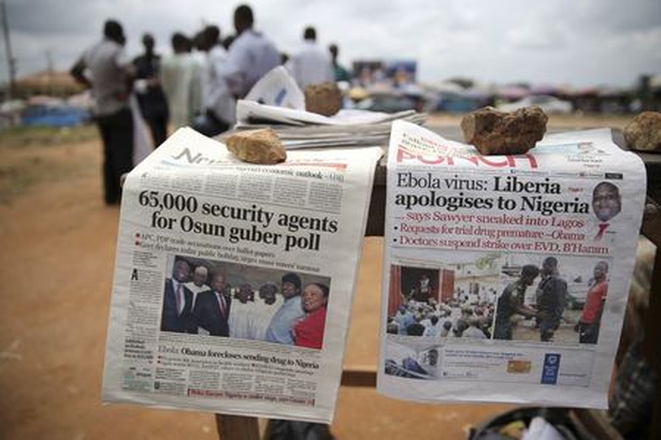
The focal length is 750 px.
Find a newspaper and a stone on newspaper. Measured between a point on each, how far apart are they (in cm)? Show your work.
Newspaper: pixel (235, 279), depth ≈ 87.7 cm
Stone on newspaper: pixel (504, 129), depth ≈ 92.7 cm
Offset across the image ≈ 37.2 cm
Depth offset = 92.7 - 87.7 = 5.0 cm
Total distance = √(offset across the image² + depth offset²) = √(37.2² + 5.0²) = 37.5 cm
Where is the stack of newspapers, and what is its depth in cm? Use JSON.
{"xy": [309, 125], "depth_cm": 109.0}
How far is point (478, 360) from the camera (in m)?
0.889
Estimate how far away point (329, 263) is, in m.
0.871
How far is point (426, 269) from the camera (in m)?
0.868
